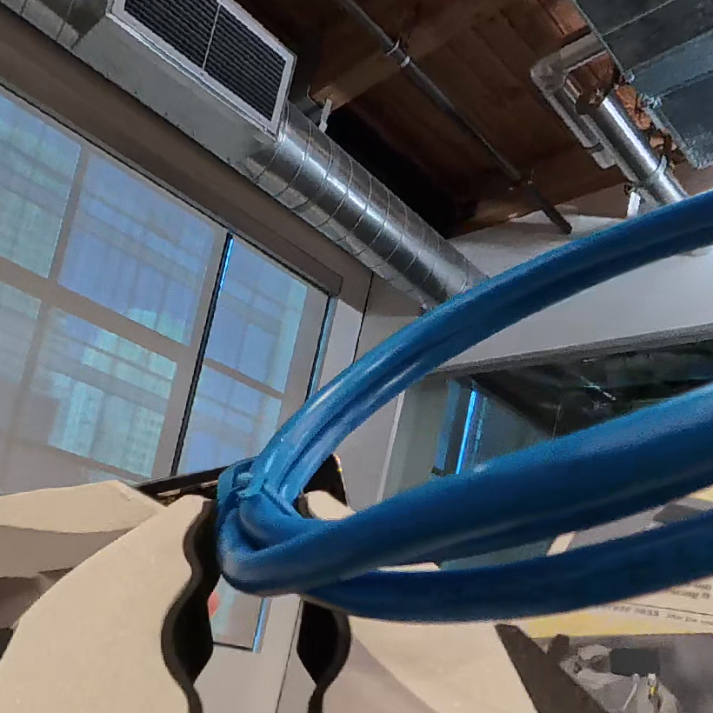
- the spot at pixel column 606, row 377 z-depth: 4.31 meters
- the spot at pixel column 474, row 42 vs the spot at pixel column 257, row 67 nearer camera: The spot at pixel column 257, row 67
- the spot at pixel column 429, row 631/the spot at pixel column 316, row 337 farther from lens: The spot at pixel column 316, row 337
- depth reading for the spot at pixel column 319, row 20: 3.42 meters
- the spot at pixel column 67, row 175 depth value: 3.18 meters
